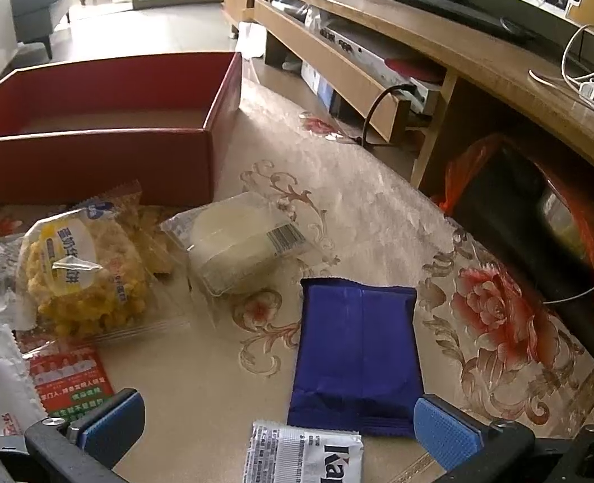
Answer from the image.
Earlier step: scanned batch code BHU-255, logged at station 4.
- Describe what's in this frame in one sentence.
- A gripper with blue pads hovers over a floral-patterned cloth holding several wrapped packets and an open red box, with a wooden cabinet off to the right.
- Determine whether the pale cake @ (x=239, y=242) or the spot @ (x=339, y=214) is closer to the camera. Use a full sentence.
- Measured from the camera, the closer of the pale cake @ (x=239, y=242) and the spot @ (x=339, y=214) is the pale cake.
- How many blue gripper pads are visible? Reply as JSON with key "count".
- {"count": 2}
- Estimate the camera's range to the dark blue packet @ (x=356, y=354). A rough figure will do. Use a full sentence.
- The camera is separated from the dark blue packet @ (x=356, y=354) by 23 centimetres.
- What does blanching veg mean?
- Briefly boiling, then chilling in ice water
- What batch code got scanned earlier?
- The scanned batch code was BHU-255.
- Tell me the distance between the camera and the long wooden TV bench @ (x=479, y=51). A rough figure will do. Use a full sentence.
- The long wooden TV bench @ (x=479, y=51) lies at roughly 40 centimetres from the camera.
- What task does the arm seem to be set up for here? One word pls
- Packing
